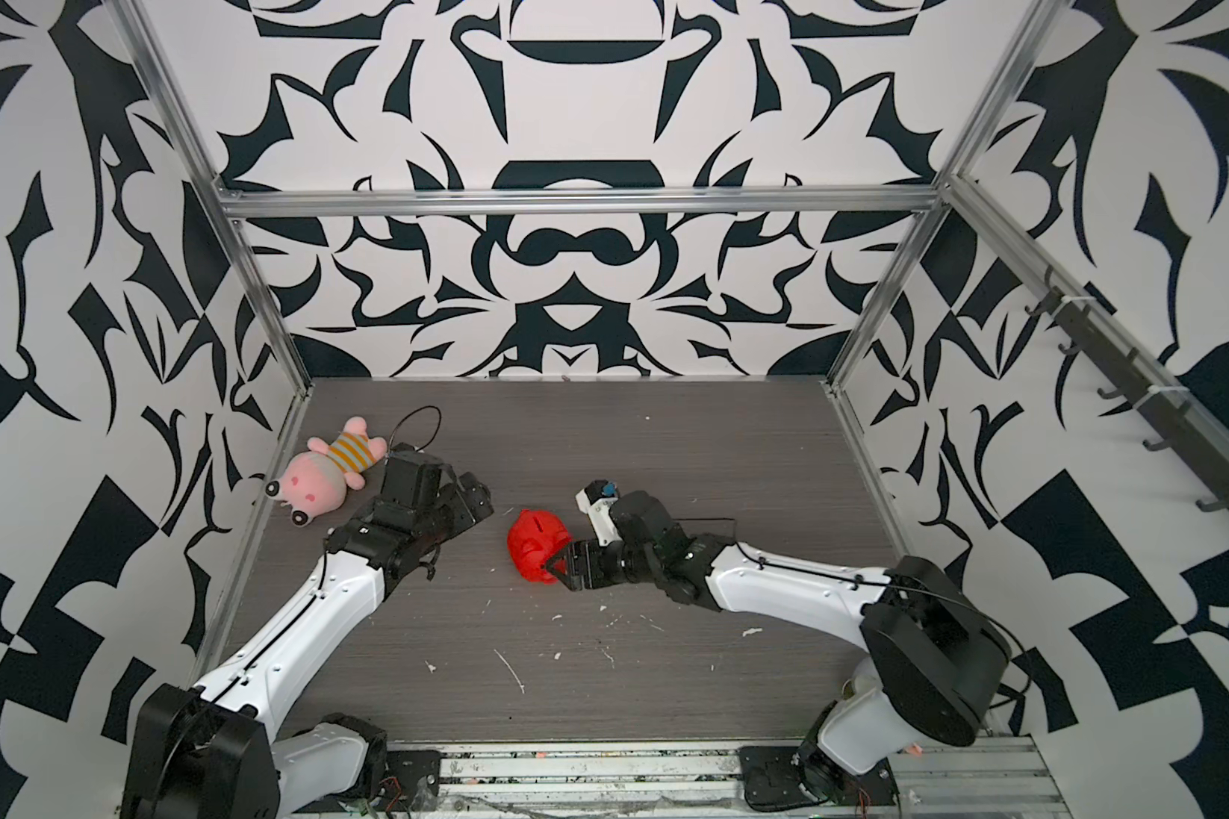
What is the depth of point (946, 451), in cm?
94.7
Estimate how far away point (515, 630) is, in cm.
88.6
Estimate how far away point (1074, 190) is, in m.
0.722
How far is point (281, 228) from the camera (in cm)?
98.7
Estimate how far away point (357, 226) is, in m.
0.995
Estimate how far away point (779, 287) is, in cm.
110.7
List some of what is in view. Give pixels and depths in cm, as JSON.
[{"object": "pink plush pig toy", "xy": [313, 482], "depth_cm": 96.8}]
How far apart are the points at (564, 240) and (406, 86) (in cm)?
34.5
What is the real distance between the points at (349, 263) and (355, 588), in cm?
72.5
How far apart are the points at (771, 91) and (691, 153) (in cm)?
13.6
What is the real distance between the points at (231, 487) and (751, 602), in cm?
89.0
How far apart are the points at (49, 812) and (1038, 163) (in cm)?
142.8
